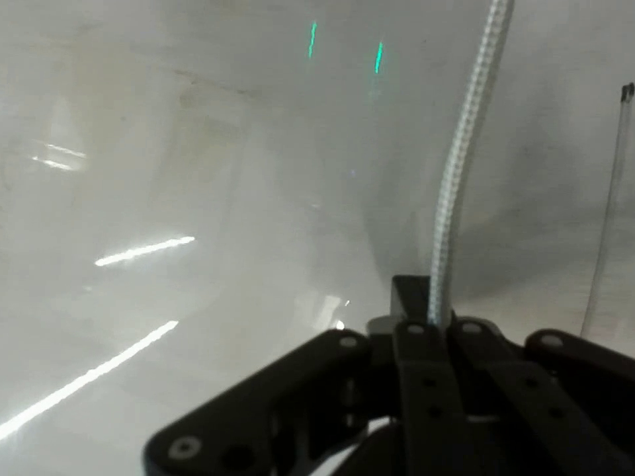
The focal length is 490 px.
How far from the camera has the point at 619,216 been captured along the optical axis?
171 mm

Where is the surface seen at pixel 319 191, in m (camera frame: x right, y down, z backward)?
(0.001, -0.018, -0.188)

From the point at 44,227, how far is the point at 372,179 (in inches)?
5.54

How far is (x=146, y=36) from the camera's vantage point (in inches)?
7.52

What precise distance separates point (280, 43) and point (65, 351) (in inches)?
6.35

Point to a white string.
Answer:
(463, 139)

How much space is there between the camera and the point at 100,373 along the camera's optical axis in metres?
0.22

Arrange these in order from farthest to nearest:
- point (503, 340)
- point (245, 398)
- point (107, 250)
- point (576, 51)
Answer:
point (107, 250)
point (576, 51)
point (503, 340)
point (245, 398)

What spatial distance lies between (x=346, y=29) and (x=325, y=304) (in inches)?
4.12

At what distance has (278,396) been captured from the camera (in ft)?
0.32

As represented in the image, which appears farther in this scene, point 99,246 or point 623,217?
point 99,246

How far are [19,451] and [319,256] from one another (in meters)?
0.17

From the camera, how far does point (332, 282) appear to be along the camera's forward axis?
0.629 ft

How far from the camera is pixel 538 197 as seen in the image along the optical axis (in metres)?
0.17

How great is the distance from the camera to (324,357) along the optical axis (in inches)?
4.41

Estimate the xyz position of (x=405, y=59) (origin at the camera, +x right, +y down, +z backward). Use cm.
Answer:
(3.2, -6.5, -17.6)

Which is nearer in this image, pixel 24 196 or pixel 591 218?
pixel 591 218

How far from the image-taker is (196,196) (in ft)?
0.65
